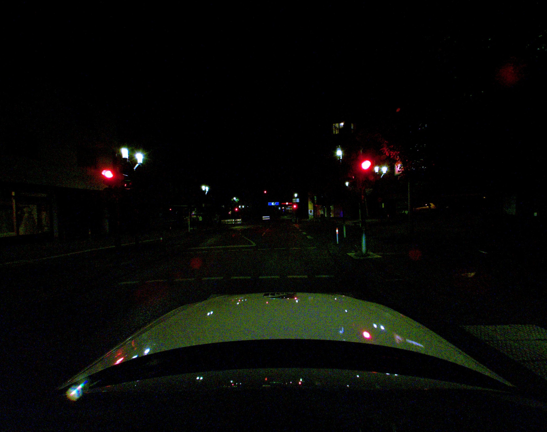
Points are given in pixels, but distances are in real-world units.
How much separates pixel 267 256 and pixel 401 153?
5.16 meters

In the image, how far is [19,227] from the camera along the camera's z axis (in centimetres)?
1145

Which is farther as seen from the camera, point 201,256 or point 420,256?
point 201,256

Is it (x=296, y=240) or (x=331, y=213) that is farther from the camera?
(x=331, y=213)

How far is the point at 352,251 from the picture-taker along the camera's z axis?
769 centimetres

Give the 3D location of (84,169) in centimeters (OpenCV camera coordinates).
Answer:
(-1366, -314, 1448)

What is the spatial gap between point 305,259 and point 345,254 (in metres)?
1.48

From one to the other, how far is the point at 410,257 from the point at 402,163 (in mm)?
2922

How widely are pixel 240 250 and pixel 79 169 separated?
13.9m

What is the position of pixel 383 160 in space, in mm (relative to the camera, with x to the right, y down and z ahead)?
(3154, -1596, 6085)

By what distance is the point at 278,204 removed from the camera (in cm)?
6249

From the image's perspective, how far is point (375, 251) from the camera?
7.49 metres

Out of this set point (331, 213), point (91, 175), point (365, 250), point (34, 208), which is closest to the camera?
point (365, 250)

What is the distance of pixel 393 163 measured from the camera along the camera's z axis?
571 centimetres

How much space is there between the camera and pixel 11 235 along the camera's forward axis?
11.8m

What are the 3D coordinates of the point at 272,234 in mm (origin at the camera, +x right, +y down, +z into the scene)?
(-390, 1533, 16089)

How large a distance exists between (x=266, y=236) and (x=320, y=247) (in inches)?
249

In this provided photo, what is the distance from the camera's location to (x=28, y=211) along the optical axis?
12314mm

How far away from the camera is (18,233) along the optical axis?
493 inches

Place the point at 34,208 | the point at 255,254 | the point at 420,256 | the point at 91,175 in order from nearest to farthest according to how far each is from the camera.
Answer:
the point at 420,256
the point at 255,254
the point at 34,208
the point at 91,175

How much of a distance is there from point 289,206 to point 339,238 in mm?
52116

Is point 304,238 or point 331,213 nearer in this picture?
point 304,238

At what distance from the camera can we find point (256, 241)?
1191cm
